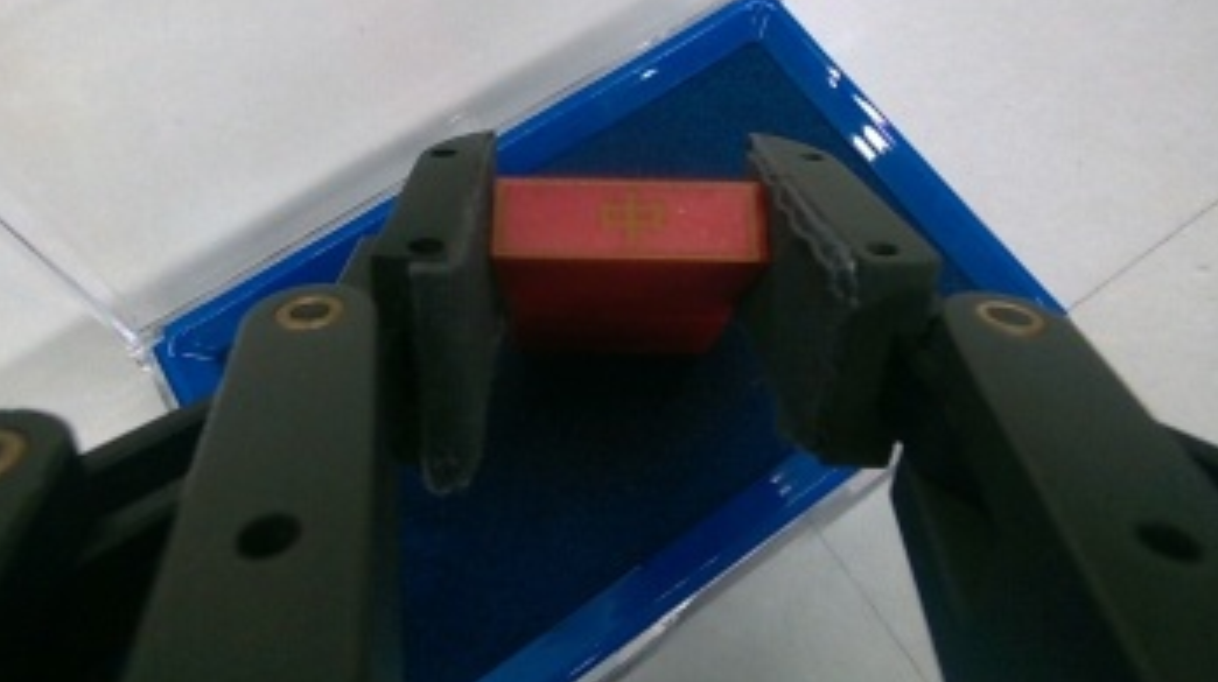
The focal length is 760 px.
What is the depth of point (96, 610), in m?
0.06
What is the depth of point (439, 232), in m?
0.08
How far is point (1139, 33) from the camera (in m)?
0.17
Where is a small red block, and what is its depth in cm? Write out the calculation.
Position in the image: (621, 246)
Edge pixels: (494, 262), (760, 266)
Size in pixels = √((760 - 494)² + (266 - 262)²) = 266 px
True size ≈ 3.2 cm
Depth = focal length × true size / size in pixels = 760 × 3.2 / 266 = 9.1 cm
